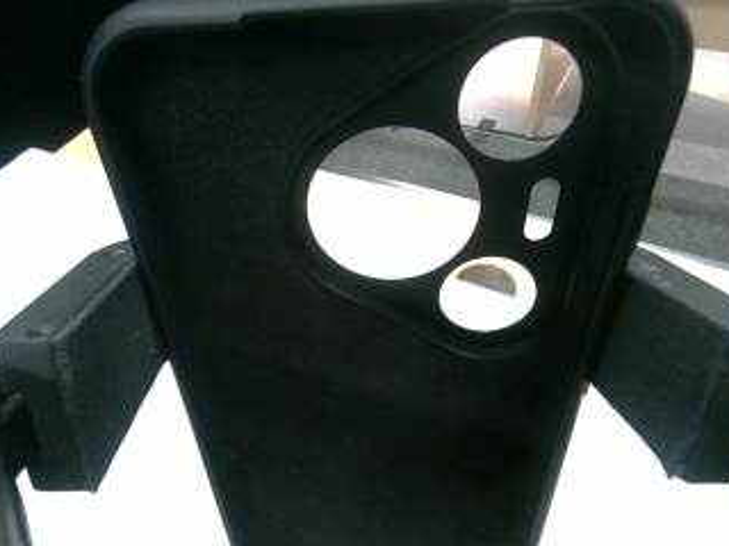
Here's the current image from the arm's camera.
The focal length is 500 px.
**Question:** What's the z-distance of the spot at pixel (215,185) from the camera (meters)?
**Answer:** 0.073 m

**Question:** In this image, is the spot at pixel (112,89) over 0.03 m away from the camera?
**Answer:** Yep

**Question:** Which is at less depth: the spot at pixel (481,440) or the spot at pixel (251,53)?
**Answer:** The spot at pixel (251,53)

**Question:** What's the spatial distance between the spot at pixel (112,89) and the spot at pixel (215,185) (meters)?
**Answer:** 0.019 m

